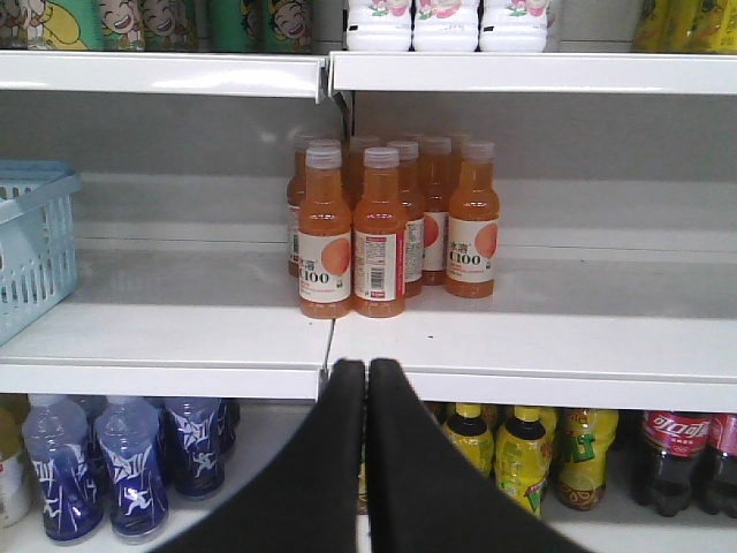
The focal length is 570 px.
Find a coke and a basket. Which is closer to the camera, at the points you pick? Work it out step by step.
Coke: pixel (674, 437), depth ≈ 73.3 cm
Basket: pixel (37, 236), depth ≈ 64.2 cm
Compare the depths: 64.2 < 73.3
Closer: basket
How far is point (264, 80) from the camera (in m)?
0.474
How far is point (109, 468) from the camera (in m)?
0.701
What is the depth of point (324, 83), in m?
0.481
